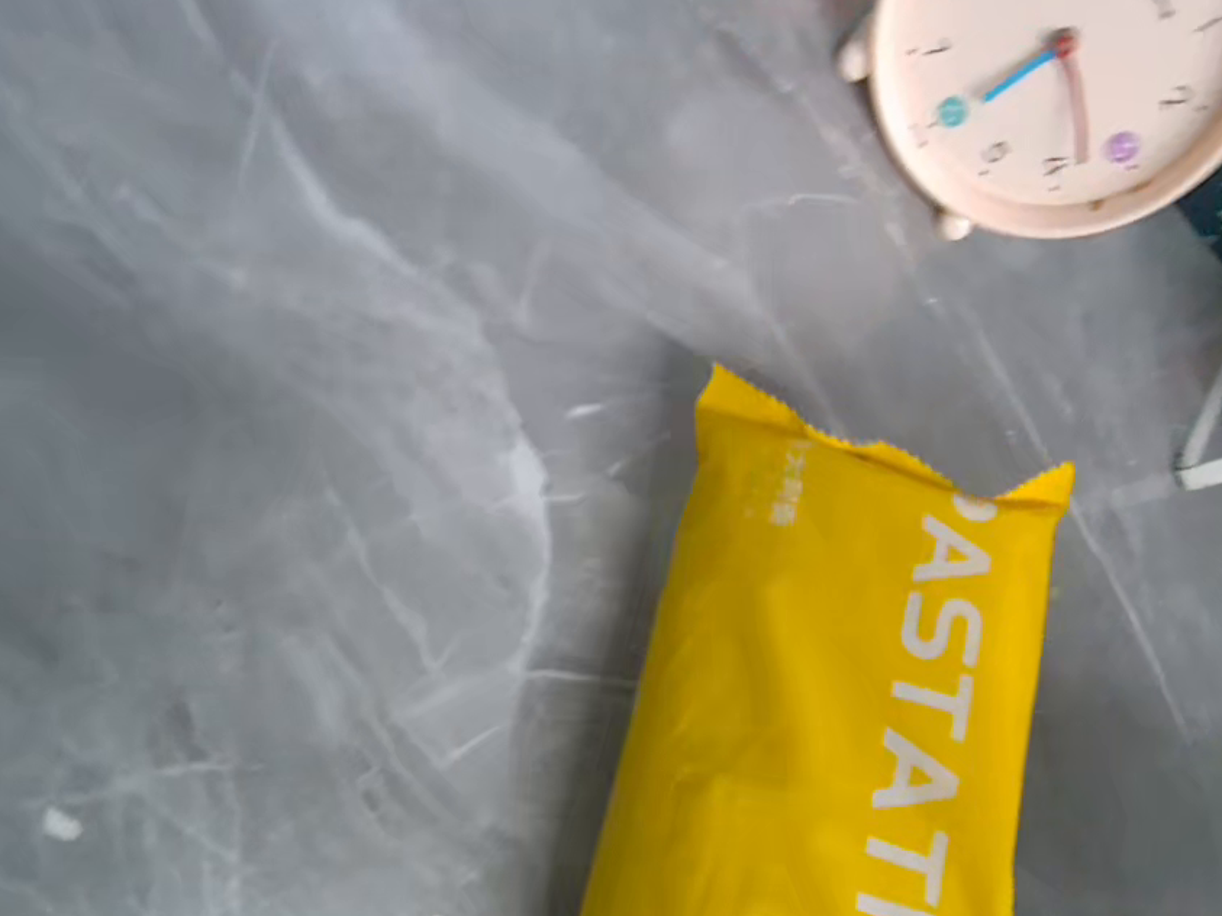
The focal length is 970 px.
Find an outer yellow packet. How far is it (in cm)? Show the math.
Pixel: (803, 855)
Opposite edges: (620, 769), (1011, 861)
Size in pixels = √((1011 - 620)² + (861 - 769)²) = 402 px
Physical size ≈ 7.8 cm
Depth = focal length · physical size / size in pixels = 970 · 7.8 / 402 = 18.8 cm
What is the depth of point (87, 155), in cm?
17.4
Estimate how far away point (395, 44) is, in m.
0.22
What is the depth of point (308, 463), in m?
0.19
